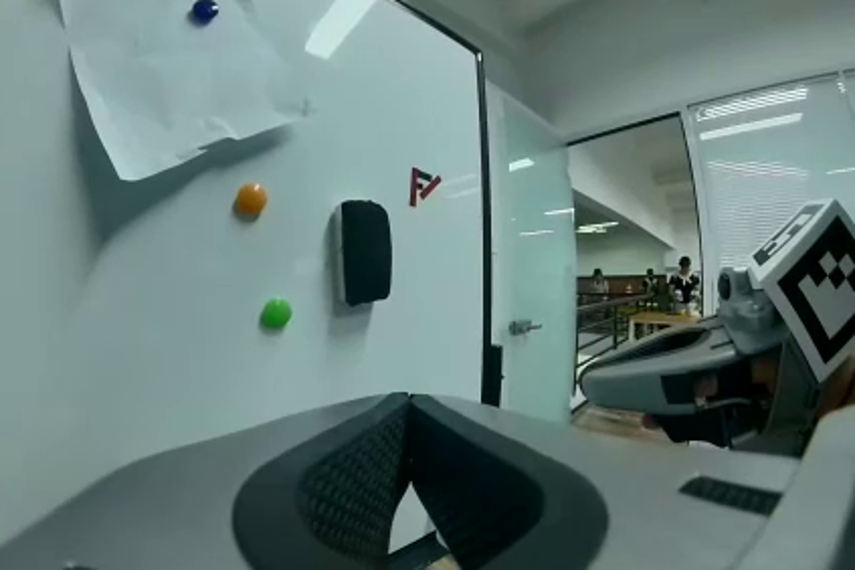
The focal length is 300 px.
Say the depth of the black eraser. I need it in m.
Roughly 0.335 meters

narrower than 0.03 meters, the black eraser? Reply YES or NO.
NO

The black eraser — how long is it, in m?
Roughly 0.115 meters

